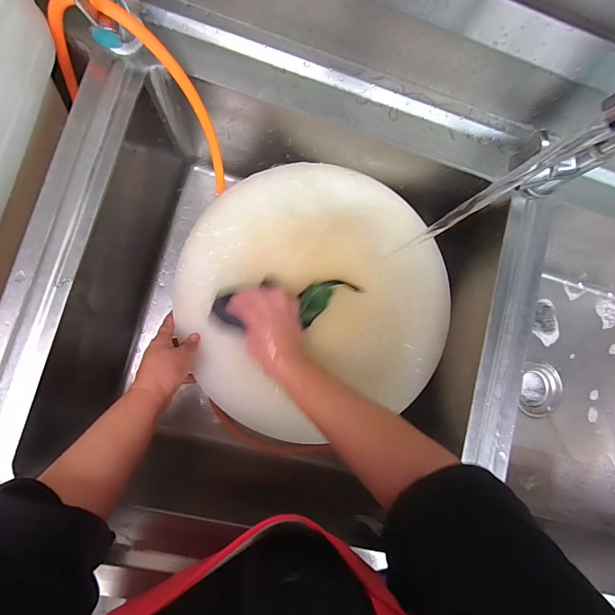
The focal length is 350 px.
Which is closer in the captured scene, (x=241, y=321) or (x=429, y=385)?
(x=241, y=321)

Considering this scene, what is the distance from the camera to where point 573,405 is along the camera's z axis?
747 mm

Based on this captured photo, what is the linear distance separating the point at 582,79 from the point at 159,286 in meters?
0.661

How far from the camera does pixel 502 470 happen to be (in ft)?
1.455

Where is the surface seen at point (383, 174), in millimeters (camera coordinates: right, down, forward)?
(119, -210, 548)

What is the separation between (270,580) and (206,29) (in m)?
0.562

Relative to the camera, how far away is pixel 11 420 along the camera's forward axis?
36.7cm

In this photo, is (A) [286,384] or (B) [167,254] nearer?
(A) [286,384]

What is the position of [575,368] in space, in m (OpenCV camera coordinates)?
(0.578, 0.132, 0.750)

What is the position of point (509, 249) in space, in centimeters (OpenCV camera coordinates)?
(27.3, -7.9, 47.1)

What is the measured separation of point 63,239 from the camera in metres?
0.386

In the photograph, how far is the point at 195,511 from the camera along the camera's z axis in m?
0.564

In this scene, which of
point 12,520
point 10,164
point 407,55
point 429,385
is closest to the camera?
point 12,520

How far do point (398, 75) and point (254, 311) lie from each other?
0.354 m

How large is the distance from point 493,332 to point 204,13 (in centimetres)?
54.0

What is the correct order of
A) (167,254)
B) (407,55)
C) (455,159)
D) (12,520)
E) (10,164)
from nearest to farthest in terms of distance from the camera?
(12,520) < (10,164) < (407,55) < (455,159) < (167,254)

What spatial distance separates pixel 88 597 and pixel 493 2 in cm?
65.0

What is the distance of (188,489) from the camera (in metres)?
0.567

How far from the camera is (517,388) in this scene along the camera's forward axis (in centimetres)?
45.4

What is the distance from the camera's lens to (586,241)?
0.631 m

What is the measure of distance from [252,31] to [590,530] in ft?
3.487

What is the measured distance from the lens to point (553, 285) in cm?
75.8

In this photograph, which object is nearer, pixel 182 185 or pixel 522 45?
pixel 522 45
